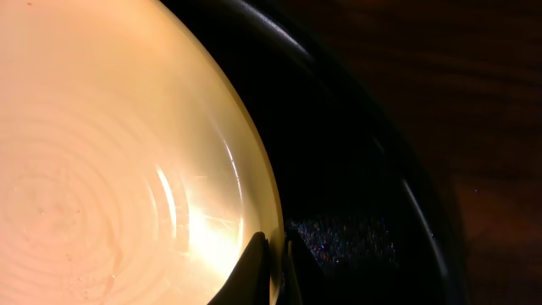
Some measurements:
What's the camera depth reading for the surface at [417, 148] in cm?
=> 10.4
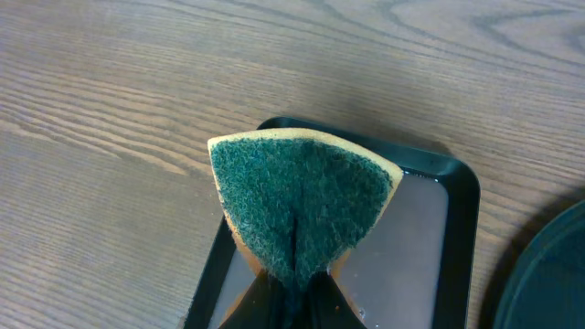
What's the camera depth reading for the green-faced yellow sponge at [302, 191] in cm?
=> 8.2
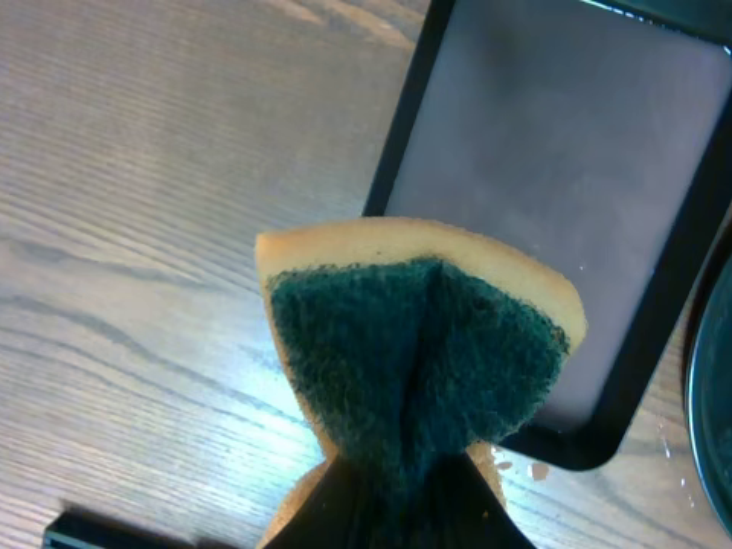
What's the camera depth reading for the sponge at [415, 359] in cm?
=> 7.6
